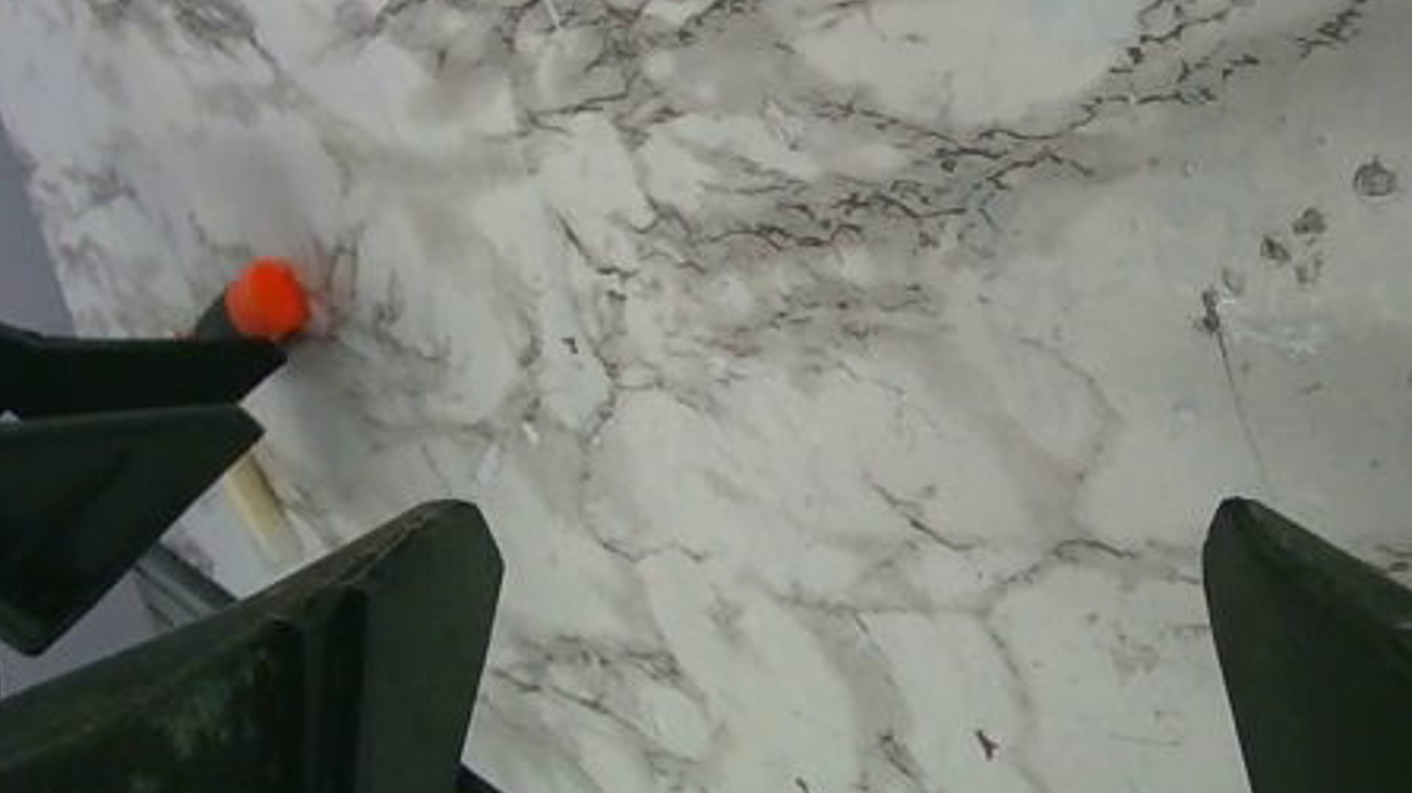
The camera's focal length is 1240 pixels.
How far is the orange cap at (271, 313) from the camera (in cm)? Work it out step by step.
Real size ~ 2.7 cm
Opposite edges: (250, 271), (284, 339)
Size in pixels = sqrt((284 - 250)**2 + (339 - 271)**2) = 76 px
Distance = focal length * real size / size in pixels = 1240 * 2.7 / 76 = 44.1 cm
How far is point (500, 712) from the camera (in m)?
0.463
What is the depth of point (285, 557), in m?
0.557
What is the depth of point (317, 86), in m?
0.389
